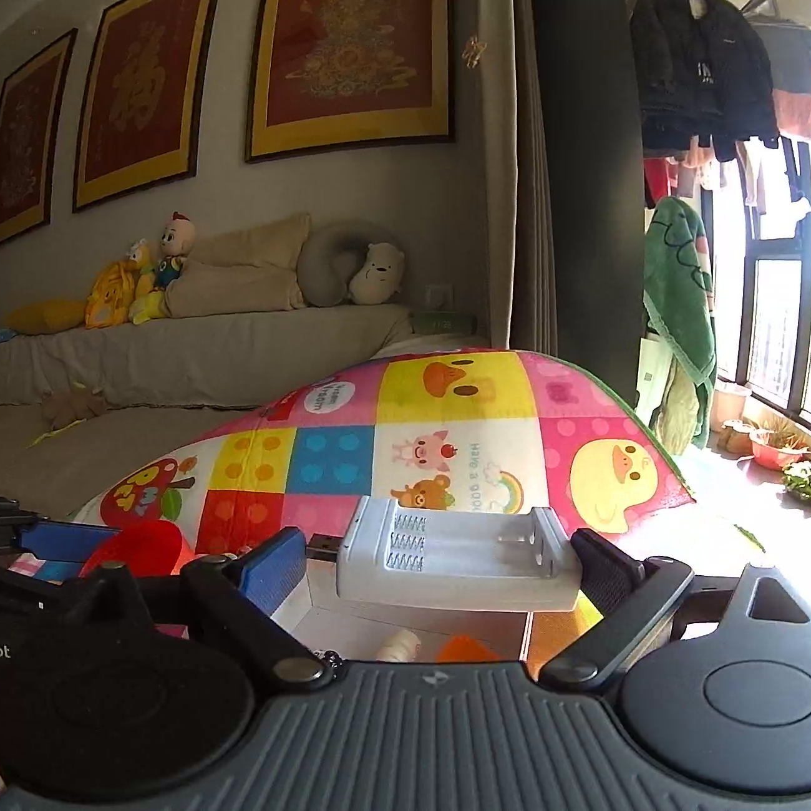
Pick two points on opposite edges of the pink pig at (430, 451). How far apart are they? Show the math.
True size ≈ 7.5 cm
Edges: (393, 451), (456, 451)
Size in pixels = 456 - 393 = 63 px
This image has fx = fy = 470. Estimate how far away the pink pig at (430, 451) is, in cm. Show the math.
Depth = focal length * true size / size in pixels = 470 * 7.5 / 63 = 56.0 cm
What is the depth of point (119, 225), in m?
1.40
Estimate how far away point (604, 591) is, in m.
0.10
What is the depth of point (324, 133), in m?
1.25
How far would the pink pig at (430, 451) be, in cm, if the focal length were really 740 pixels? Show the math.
Depth = focal length * true size / size in pixels = 740 * 7.5 / 63 = 88.1 cm
